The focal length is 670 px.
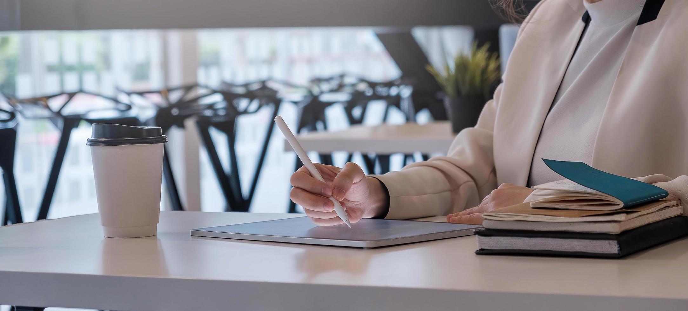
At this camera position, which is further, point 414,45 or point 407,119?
point 414,45

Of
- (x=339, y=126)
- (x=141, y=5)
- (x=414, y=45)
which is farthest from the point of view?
(x=339, y=126)

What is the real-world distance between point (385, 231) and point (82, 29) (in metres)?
2.83

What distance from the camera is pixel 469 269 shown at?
579 mm

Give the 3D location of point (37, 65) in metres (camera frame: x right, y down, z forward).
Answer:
(-1.76, -0.51, 3.85)

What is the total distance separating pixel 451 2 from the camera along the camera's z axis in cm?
343

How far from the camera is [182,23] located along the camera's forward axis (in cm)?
325

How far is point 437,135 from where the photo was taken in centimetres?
217

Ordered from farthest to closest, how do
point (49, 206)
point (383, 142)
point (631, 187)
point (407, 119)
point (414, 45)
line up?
point (414, 45)
point (407, 119)
point (49, 206)
point (383, 142)
point (631, 187)

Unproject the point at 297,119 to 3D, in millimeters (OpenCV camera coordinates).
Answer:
(-257, -200, 3732)

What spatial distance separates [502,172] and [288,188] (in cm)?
403

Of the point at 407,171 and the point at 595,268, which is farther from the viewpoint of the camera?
the point at 407,171

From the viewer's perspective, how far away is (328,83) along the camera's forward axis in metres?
4.89

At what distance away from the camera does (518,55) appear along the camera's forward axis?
4.21 feet

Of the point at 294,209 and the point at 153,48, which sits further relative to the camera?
the point at 153,48

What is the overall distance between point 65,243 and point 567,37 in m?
0.92

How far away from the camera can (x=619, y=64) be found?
1092 mm

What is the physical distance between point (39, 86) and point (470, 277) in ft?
12.6

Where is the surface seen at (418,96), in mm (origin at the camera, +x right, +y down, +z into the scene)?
(505, -399, 4527)

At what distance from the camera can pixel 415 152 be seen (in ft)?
6.48

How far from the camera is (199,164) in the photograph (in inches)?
180

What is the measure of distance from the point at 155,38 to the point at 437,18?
6.39 feet

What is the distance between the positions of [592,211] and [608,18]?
61cm
